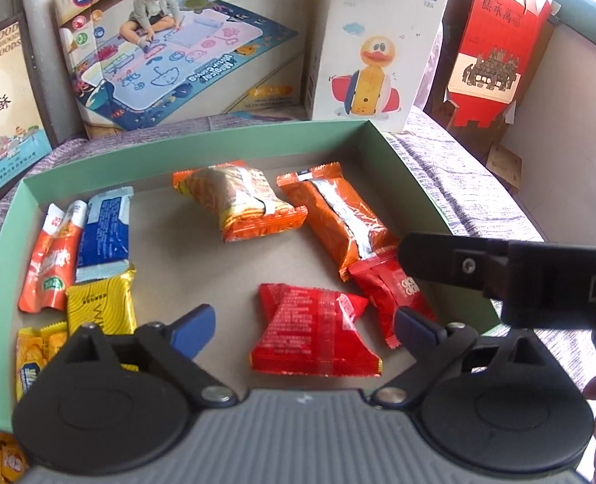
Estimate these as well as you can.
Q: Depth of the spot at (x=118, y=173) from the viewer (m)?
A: around 0.25 m
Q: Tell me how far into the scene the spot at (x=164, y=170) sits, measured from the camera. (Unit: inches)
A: around 10 in
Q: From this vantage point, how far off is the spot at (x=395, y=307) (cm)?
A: around 21 cm
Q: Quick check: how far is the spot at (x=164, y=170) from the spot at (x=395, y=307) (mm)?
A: around 242 mm
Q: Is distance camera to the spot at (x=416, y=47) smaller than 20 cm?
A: no
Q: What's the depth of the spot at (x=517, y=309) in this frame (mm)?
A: around 67 mm
